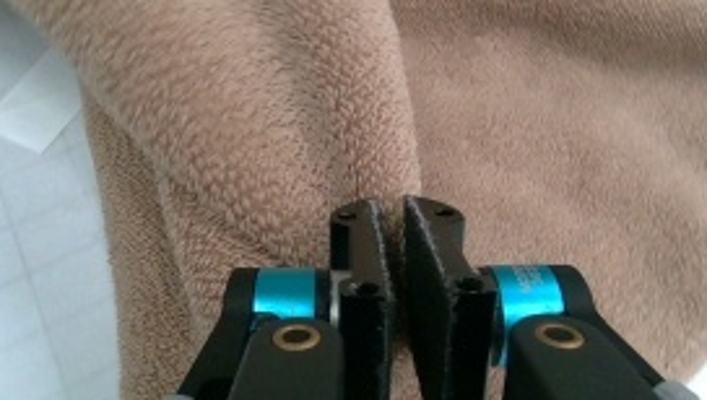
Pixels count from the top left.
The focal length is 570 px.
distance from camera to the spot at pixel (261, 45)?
0.131 meters.
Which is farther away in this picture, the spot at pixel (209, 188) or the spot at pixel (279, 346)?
The spot at pixel (209, 188).
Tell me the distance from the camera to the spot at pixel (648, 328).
0.159 meters.
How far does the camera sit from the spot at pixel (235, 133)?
0.124 meters.
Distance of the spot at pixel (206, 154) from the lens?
0.123 meters.
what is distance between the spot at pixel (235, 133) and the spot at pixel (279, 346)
0.066 meters.
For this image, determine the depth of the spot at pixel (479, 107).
0.199 meters.
